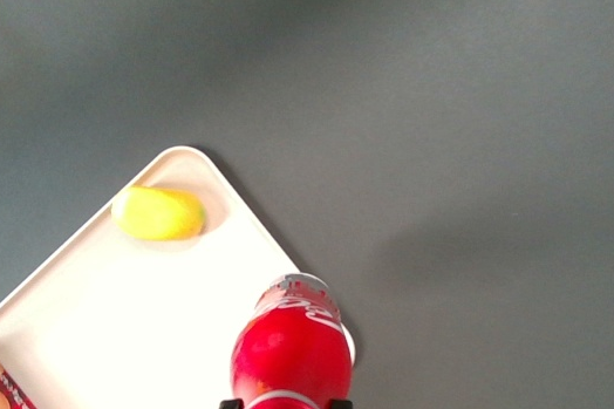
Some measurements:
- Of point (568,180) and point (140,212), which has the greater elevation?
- Point (140,212)
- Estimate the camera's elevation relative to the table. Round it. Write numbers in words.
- Forty-one centimetres
